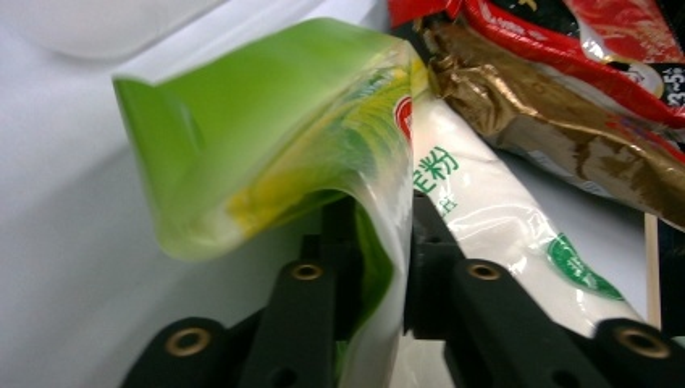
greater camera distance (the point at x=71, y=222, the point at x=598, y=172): The point at x=598, y=172
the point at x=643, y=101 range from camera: 7.9in
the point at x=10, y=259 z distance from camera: 3.8in
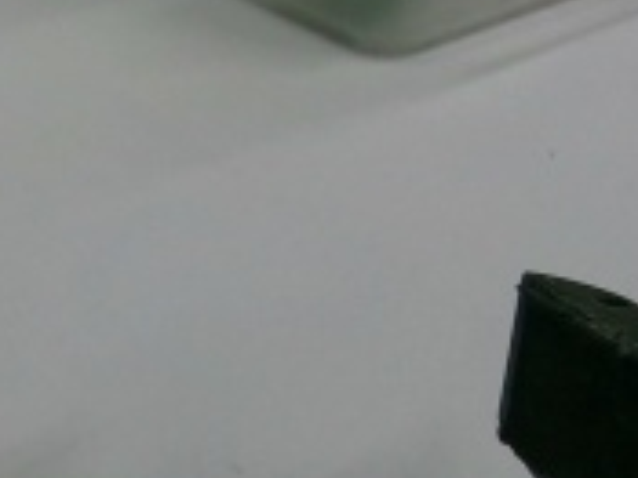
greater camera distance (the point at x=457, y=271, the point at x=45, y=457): The point at x=457, y=271
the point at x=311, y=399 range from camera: 7.3in
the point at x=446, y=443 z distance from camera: 7.1in
